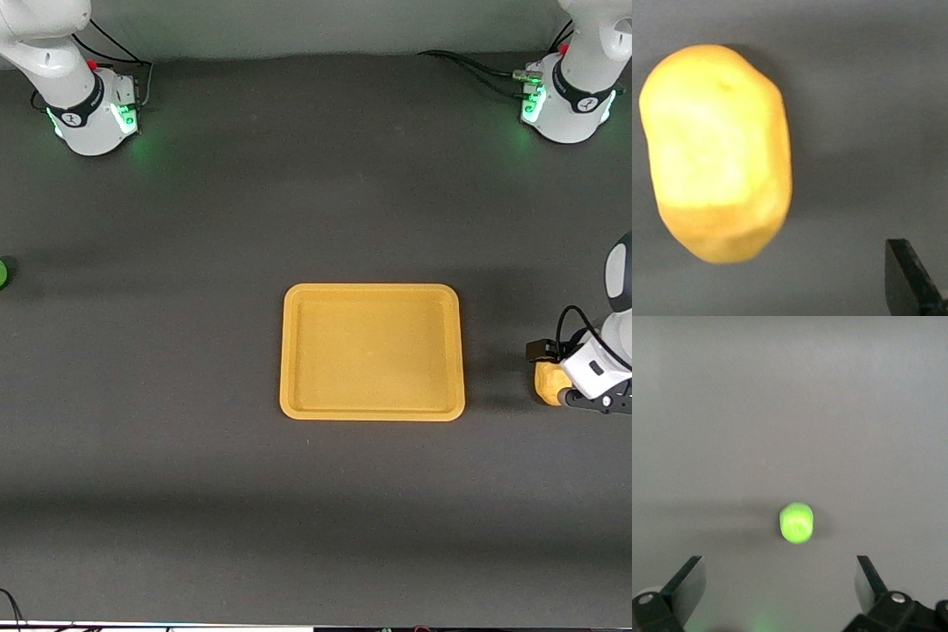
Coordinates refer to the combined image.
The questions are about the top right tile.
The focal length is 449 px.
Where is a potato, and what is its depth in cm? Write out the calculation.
Position in the image: (716, 155)
Endpoints: (701, 45), (738, 262)
Span in the image = √((738 - 701)² + (262 - 45)²) = 220 px
True span ≈ 9.2 cm
Distance from the camera = focal length · true span / span in the image = 449 · 9.2 / 220 = 18.8 cm
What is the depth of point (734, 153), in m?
0.174
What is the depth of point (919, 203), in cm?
24.6
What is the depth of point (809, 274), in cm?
25.2
